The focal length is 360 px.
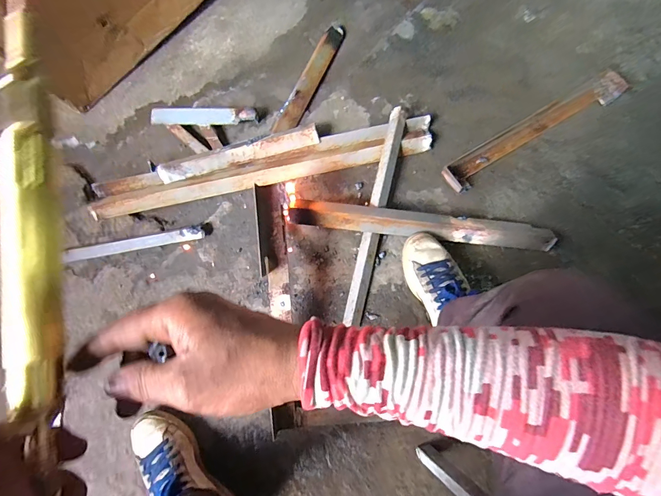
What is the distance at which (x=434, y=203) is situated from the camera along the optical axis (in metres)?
0.788

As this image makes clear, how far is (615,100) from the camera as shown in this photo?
827 millimetres

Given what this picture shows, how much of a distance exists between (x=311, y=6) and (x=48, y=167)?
3.184 ft

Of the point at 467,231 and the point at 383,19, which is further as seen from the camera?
the point at 383,19

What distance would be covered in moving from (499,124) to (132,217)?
88.9 cm

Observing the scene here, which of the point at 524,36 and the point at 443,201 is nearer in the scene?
the point at 443,201

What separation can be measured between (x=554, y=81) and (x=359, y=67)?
48.3cm

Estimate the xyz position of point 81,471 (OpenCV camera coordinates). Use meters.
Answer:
(-0.462, 0.414, 0.662)

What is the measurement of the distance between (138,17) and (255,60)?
0.966 ft

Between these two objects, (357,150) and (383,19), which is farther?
(383,19)

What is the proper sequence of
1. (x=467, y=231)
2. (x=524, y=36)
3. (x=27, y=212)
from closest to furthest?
1. (x=27, y=212)
2. (x=467, y=231)
3. (x=524, y=36)

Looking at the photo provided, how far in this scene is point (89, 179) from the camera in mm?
870

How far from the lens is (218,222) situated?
80.3cm

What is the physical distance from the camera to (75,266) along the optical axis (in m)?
0.791

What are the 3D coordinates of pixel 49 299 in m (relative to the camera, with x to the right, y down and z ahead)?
(-0.166, 0.030, 0.210)

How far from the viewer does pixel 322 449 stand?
674 millimetres

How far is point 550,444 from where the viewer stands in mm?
179

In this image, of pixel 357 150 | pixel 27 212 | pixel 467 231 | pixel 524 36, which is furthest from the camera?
pixel 524 36

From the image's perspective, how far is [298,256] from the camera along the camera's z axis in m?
0.770

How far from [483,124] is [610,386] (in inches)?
31.53

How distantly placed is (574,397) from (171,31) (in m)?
1.153

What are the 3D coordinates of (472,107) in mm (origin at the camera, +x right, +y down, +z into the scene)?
(345, -340, 863)

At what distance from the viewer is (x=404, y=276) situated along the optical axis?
0.734m
